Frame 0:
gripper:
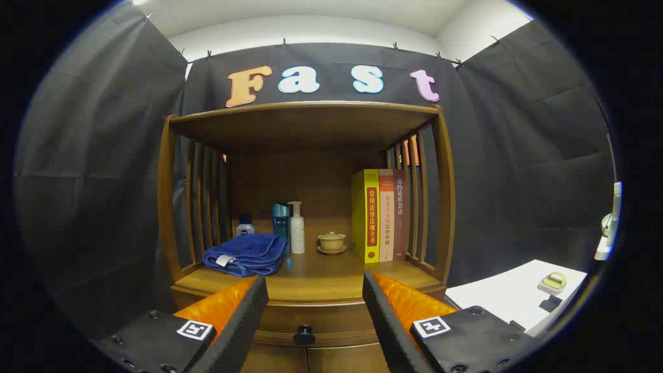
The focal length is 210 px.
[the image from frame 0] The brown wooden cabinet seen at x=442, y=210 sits 0.394 m from the camera.
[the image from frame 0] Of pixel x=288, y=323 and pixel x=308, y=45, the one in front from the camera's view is pixel x=288, y=323.
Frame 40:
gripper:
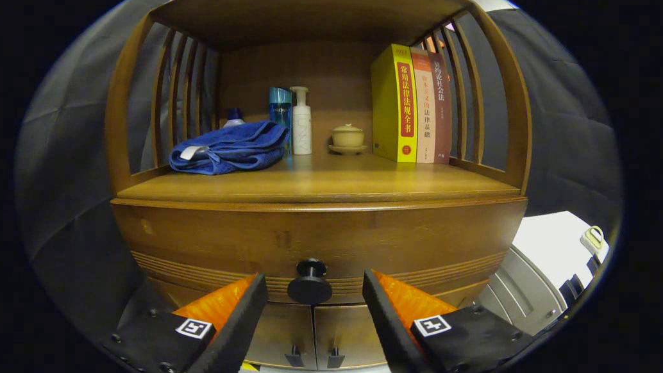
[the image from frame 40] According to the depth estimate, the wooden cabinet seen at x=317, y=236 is 0.194 m from the camera.
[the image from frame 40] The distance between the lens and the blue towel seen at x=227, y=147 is 0.287 m.
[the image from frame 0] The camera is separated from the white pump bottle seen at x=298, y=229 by 0.668 m.
